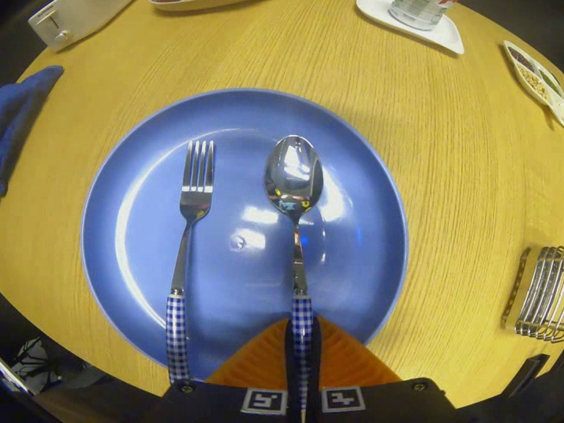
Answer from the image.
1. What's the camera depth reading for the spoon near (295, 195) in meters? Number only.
0.158
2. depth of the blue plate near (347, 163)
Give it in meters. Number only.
0.162
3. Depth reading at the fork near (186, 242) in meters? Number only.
0.155
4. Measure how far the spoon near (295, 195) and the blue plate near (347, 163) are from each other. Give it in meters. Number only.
0.042
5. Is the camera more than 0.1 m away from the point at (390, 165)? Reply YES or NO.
YES
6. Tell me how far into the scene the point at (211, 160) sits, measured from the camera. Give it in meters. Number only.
0.167
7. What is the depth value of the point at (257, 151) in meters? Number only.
0.171
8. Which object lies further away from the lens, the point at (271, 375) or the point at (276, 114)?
point at (276, 114)
